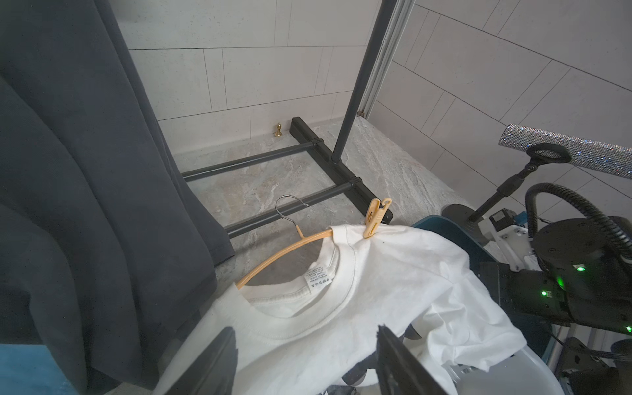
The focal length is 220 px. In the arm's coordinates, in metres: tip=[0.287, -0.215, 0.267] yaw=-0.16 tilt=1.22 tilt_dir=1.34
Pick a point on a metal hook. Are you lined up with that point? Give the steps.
Metal hook: at (293, 196)
Where the gripper would land if it went straight down: (279, 379)
Gap right in the image ~ 0.011 m
Gap up in the image ~ 0.315 m
Image right, in the arm's axes = (cos(yaw), sin(yaw)) = (cos(-0.16), sin(-0.16)) = (0.987, -0.159)
Image up, in the arm's axes = (-sin(yaw), cos(yaw)) = (0.159, 0.987)
Move = gap right * image right + gap up * image up = 0.011 * (0.987, -0.159) + 0.315 * (0.159, 0.987) = (0.061, 0.309) m
Goal = tip + move = (0.287, -0.215) + (0.061, 0.309) = (0.348, 0.094) m
Length of the move = sqrt(0.061**2 + 0.309**2) = 0.315 m
Lined up (within 0.02 m)? 0.315 >= 0.02, so no
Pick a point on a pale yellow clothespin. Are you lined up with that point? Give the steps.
Pale yellow clothespin: at (376, 213)
Where the gripper would land if it went straight down: (279, 379)
Gap right in the image ~ 0.119 m
Gap up in the image ~ 0.178 m
Image right, in the arm's axes = (cos(yaw), sin(yaw)) = (cos(-0.16), sin(-0.16)) = (0.987, -0.159)
Image up, in the arm's axes = (-sin(yaw), cos(yaw)) = (0.159, 0.987)
Move = gap right * image right + gap up * image up = 0.119 * (0.987, -0.159) + 0.178 * (0.159, 0.987) = (0.146, 0.157) m
Goal = tip + move = (0.287, -0.215) + (0.146, 0.157) = (0.433, -0.058) m
Length of the move = sqrt(0.146**2 + 0.157**2) = 0.214 m
Lined up (within 0.02 m)? 0.214 >= 0.02, so no
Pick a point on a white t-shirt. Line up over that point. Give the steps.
White t-shirt: at (306, 329)
Where the gripper would land if it went straight down: (279, 379)
Gap right in the image ~ 0.024 m
Gap up in the image ~ 0.040 m
Image right, in the arm's axes = (cos(yaw), sin(yaw)) = (cos(-0.16), sin(-0.16)) = (0.987, -0.159)
Image up, in the arm's axes = (-sin(yaw), cos(yaw)) = (0.159, 0.987)
Move = gap right * image right + gap up * image up = 0.024 * (0.987, -0.159) + 0.040 * (0.159, 0.987) = (0.030, 0.036) m
Goal = tip + move = (0.287, -0.215) + (0.030, 0.036) = (0.317, -0.179) m
Length of the move = sqrt(0.030**2 + 0.036**2) = 0.047 m
Lined up before moving (within 0.02 m)? 0.047 >= 0.02, so no
